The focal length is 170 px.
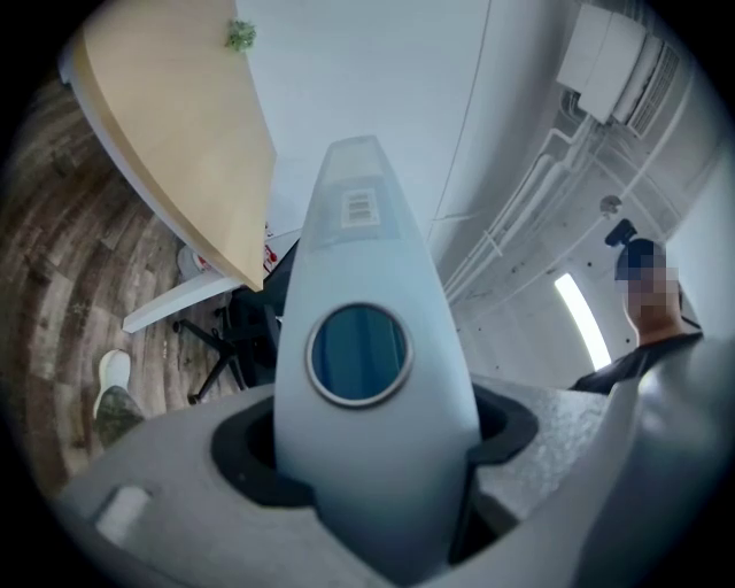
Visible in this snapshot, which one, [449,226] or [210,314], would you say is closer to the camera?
[210,314]

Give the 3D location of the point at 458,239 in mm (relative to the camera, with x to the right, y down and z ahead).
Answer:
(1610, -997, 2959)

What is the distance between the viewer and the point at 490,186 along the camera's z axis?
196.3 centimetres

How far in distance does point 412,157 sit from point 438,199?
74.3 centimetres

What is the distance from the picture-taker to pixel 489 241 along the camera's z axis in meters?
2.208

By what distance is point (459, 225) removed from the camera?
2595 mm

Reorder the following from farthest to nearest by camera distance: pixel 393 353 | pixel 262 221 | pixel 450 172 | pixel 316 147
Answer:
pixel 450 172 → pixel 316 147 → pixel 262 221 → pixel 393 353

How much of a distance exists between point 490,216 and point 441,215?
1.232m

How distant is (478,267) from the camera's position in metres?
2.762

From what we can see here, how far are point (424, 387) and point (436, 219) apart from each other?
8.674 feet

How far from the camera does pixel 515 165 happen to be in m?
1.675

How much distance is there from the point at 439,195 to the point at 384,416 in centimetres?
238.8

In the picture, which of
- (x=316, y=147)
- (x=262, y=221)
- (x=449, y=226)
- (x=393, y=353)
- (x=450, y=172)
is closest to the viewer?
(x=393, y=353)

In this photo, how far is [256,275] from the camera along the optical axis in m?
0.458

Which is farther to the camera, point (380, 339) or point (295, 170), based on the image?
point (295, 170)

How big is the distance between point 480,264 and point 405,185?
6.315ft

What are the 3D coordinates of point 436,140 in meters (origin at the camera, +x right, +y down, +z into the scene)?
(0.607, -1.433, 1.261)

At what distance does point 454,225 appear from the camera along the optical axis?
100.36 inches

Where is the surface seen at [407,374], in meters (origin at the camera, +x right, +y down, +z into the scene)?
(0.015, 0.034, 0.068)

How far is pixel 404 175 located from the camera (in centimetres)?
152.4

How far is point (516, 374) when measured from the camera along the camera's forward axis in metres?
3.263

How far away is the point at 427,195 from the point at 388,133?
93.6 cm
